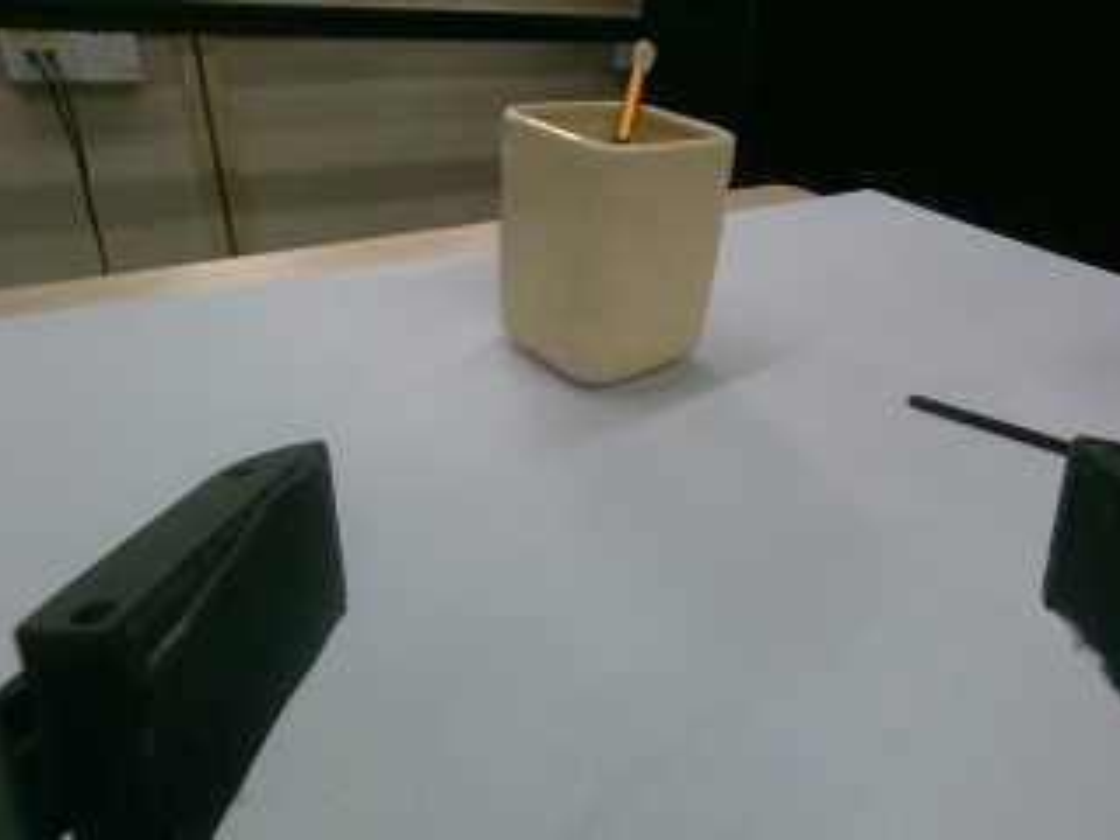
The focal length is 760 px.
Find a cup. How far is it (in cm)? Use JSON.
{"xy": [614, 204], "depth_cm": 29.7}
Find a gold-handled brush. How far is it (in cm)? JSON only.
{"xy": [645, 54], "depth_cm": 36.1}
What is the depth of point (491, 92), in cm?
159.8
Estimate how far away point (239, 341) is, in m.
0.356
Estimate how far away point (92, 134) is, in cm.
119.6
